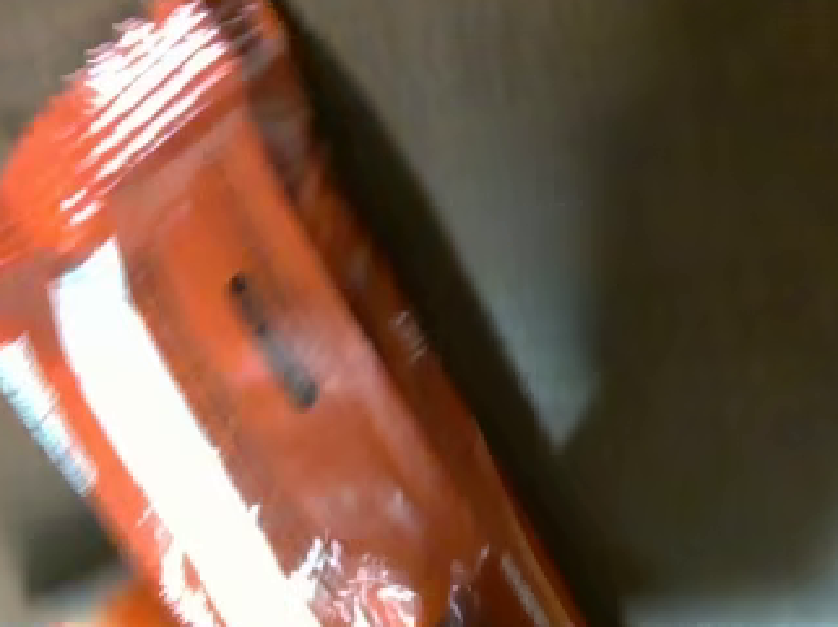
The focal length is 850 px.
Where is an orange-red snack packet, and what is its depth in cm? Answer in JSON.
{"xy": [165, 279], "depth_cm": 8.5}
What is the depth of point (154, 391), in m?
0.087
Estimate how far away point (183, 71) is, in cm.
8.4
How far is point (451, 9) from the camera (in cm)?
8.1
